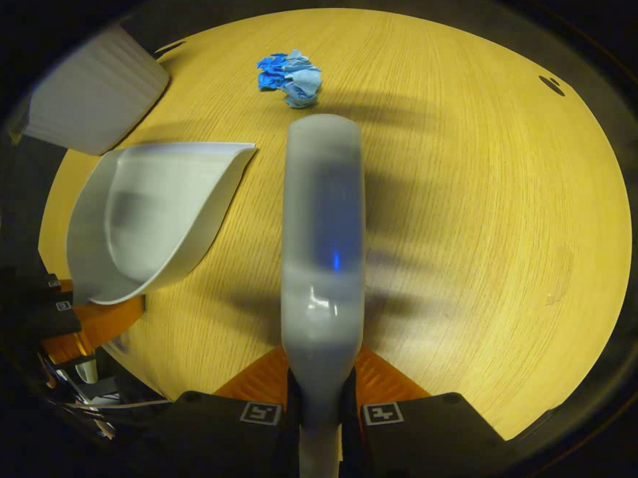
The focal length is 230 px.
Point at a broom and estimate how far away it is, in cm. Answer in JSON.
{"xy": [323, 233], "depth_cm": 9.4}
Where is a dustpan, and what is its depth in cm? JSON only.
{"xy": [157, 212], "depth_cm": 16.9}
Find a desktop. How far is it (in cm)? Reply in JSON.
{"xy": [491, 219], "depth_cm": 13.0}
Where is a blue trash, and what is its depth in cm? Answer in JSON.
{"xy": [291, 77], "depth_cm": 14.3}
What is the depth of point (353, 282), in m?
0.095
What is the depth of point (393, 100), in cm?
14.7
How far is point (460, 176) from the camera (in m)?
0.135
